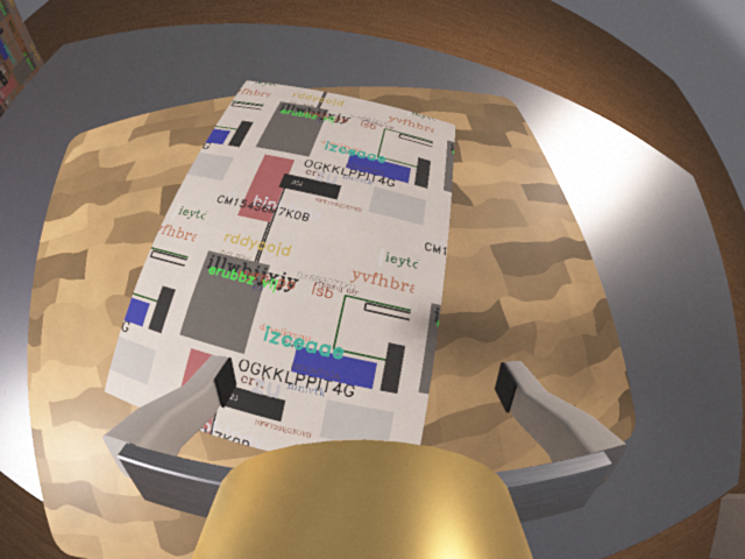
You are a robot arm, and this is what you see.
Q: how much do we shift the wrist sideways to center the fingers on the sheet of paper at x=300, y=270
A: left 4.4 cm
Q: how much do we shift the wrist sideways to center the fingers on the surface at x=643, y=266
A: right 29.7 cm
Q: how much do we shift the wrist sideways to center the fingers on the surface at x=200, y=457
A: left 10.1 cm
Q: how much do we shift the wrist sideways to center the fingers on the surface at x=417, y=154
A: right 4.2 cm
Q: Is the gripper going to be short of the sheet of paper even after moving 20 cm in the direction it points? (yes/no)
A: no
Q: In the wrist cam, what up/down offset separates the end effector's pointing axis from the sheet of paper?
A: up 0.9 cm
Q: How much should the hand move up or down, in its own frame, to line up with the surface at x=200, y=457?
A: down 8.2 cm
